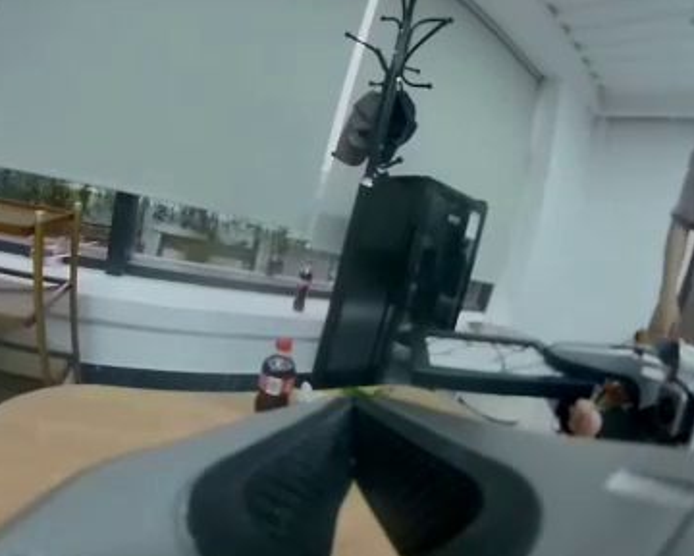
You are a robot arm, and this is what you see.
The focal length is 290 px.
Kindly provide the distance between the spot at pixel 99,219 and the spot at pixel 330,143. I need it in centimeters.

109 cm

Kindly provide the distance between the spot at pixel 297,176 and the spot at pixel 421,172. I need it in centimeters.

74 cm

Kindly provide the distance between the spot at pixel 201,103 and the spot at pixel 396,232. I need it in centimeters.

93 cm

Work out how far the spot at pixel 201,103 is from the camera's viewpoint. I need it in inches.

38 in

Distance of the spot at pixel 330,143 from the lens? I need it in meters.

1.29 m

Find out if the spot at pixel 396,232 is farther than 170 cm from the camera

No

